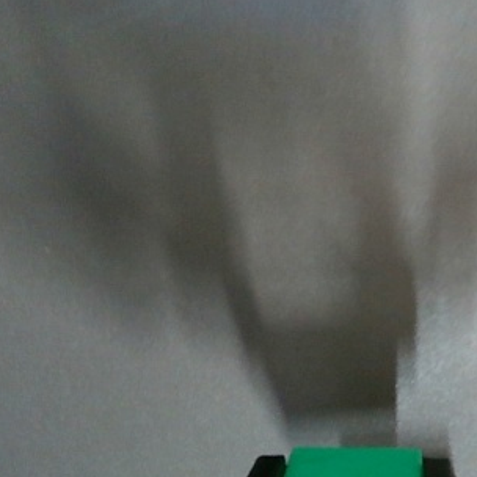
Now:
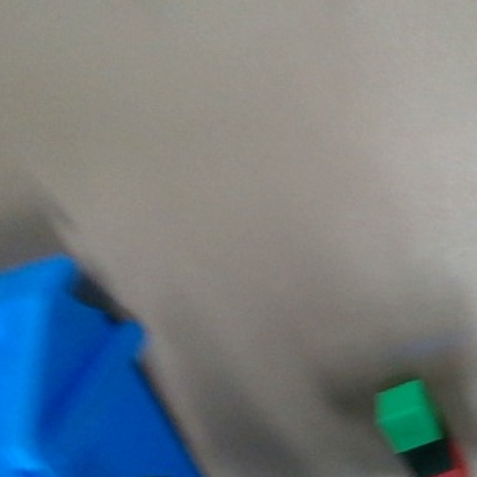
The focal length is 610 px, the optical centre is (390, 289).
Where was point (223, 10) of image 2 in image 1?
out of view
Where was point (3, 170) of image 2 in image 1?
out of view
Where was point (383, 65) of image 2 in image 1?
out of view
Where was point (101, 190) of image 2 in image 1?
out of view
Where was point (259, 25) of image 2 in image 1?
out of view
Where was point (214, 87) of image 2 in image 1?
out of view
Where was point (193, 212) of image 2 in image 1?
out of view
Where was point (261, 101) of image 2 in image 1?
out of view
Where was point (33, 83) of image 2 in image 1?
out of view
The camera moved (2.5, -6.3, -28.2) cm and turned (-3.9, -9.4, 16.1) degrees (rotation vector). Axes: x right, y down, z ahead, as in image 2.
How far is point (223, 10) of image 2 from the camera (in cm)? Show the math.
Match in image 1: out of view, so can't triangulate
Estimated depth ≈ 32.7 cm
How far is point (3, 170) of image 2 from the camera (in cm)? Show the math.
Match in image 1: out of view, so can't triangulate
Estimated depth ≈ 36.6 cm
